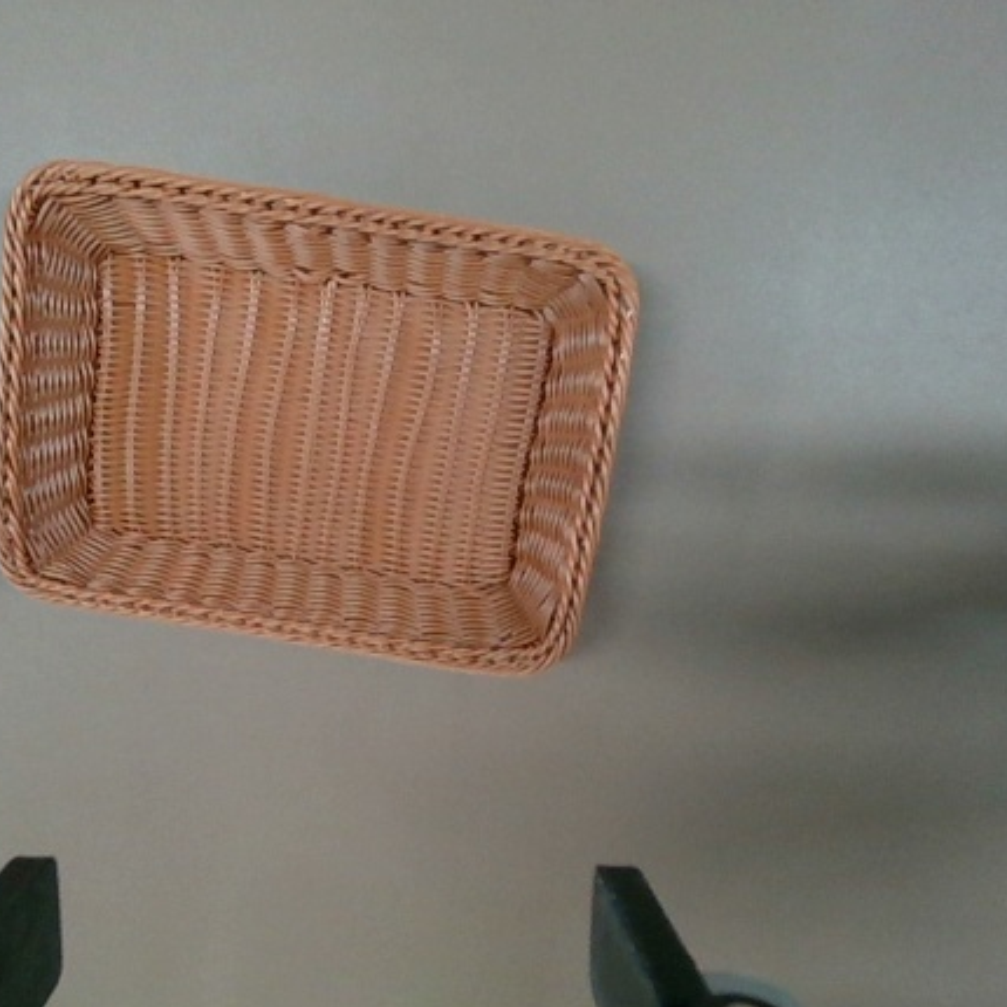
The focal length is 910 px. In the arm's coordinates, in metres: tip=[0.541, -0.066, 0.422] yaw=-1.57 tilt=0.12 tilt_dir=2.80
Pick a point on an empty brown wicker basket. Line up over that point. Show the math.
Empty brown wicker basket: at (310, 422)
Spot straight below the gripper: (393, 541)
Gap right in the image ≈ -0.050 m
Gap up in the image ≈ 0.075 m
Image right, in the arm's axes = (cos(yaw), sin(yaw)) = (cos(-1.57), sin(-1.57)) = (0.001, -1.000)
Image up, in the arm's axes = (-sin(yaw), cos(yaw)) = (1.000, 0.001)
Move = gap right × image right + gap up × image up = -0.050 × (0.001, -1.000) + 0.075 × (1.000, 0.001) = (0.075, 0.050) m
Goal = tip + move = (0.541, -0.066) + (0.075, 0.050) = (0.616, -0.016) m
Length of the move = √(0.075² + 0.050²) = 0.090 m
Lined up to begin with (within 0.02 m)? 0.090 ≥ 0.02, so no
